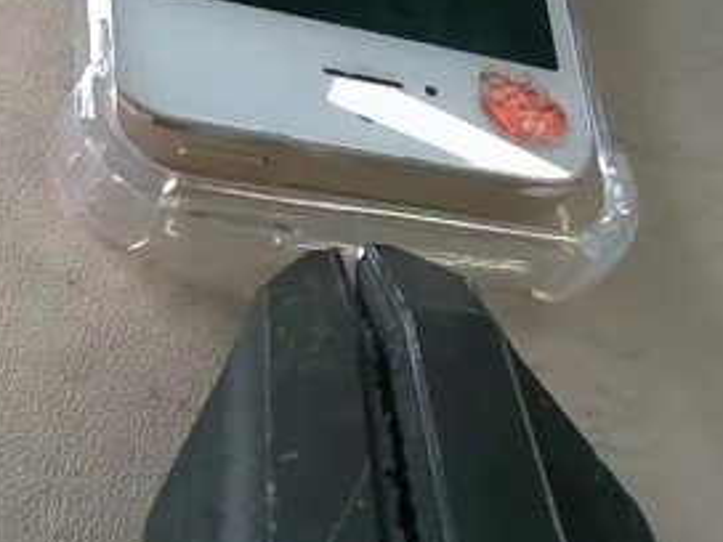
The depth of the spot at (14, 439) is 9 centimeters.
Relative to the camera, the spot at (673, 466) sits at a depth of 11 centimeters.
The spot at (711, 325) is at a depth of 13 centimeters.
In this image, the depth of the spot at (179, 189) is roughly 10 centimeters.
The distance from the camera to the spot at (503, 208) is 11 centimeters.
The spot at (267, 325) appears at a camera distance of 9 centimeters.
